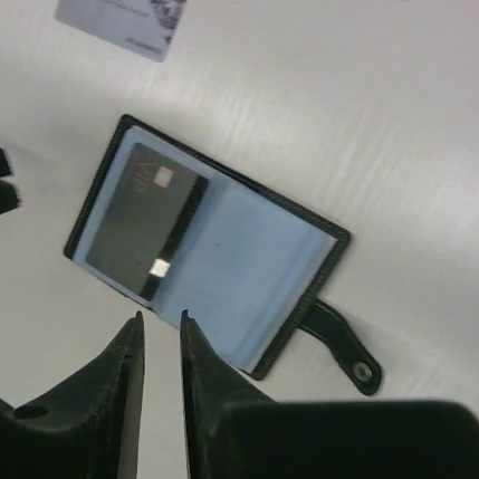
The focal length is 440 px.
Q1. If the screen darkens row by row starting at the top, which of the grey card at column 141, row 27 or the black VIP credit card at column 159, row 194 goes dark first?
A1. the grey card

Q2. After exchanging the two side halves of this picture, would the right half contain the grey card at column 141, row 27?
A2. yes

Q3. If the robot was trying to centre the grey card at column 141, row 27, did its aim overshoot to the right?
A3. yes

